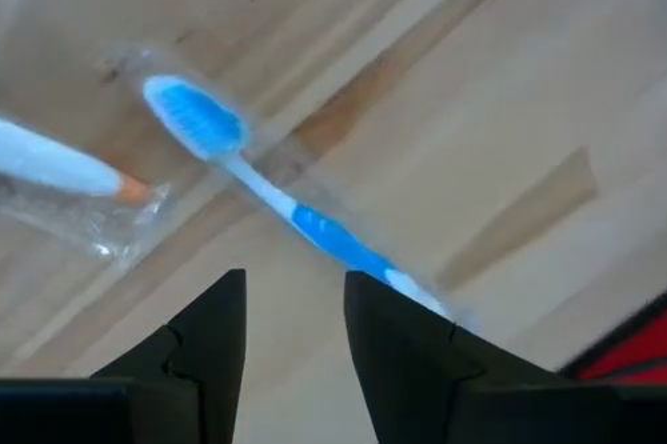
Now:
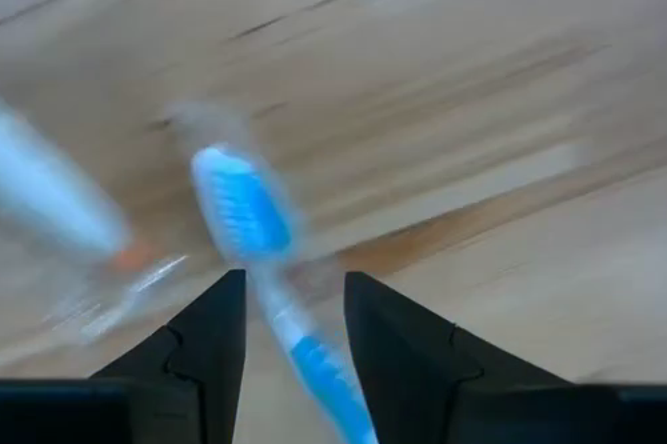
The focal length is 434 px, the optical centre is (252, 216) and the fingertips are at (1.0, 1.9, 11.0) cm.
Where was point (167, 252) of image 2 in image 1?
[157, 181]
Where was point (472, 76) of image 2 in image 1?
out of view
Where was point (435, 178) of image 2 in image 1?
[341, 42]
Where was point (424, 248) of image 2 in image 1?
[361, 105]
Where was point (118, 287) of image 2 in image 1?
[131, 223]
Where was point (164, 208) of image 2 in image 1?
[140, 144]
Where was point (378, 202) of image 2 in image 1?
[305, 78]
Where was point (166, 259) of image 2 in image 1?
[158, 189]
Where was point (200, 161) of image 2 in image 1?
[151, 93]
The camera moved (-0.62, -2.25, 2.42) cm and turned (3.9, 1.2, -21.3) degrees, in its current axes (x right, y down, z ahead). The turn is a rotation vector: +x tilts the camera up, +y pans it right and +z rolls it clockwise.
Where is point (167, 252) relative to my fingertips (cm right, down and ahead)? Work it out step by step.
Match in image 1: (157, 181)
Lens distortion: small
Corrected for the turn = (157, 181) rotated by (-3.9, -1.2, 21.3) degrees = (162, 176)
Shift in y = 176 - 252 = -76 px
Pixels from centre = 176 - 216 = -40 px
Depth = (focal length * move down - pixels from centre * move ahead) / shift = (434 * (-2.25) - (-40) * 2.42) / (-76) = (-976.5 - (-96.8)) / (-76) = -879.7 / (-76) = 11.6 cm
Right of the camera = (x - centre x) * depth / focal length = (167 - 252) * 11.6 / 434 = -2.3 cm
Down from the camera = (y - centre y) * depth / focal length = (252 - 216) * 11.6 / 434 = 1.0 cm
From the fingertips = (right, down, depth) - fingertips = (-2.3, 1.0, 11.6) - (1.0, 1.9, 11.0) = (-3.3, -0.9, 0.6) cm
Between the fingers? maybe
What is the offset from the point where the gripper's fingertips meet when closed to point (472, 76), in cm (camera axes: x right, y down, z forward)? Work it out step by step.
Match in image 1: out of view, so can't triangulate
Estimated depth: about 10.6 cm
Right of the camera: about 5.5 cm
Down from the camera: about -3.5 cm
From the fingertips = (right, down, depth) - fingertips = (5.5, -3.5, 10.6) - (1.0, 1.9, 11.0) = (4.5, -5.4, -0.4) cm
Between the fingers? no
